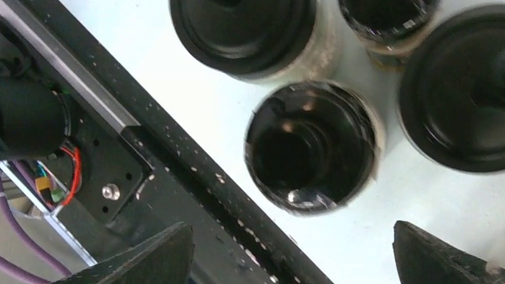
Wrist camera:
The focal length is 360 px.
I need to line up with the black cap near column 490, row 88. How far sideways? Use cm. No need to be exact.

Best guess: 7 centimeters right.

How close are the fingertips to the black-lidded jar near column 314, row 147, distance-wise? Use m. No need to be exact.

approx 0.04 meters

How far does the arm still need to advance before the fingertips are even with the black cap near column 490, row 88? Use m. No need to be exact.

0.03 meters forward.

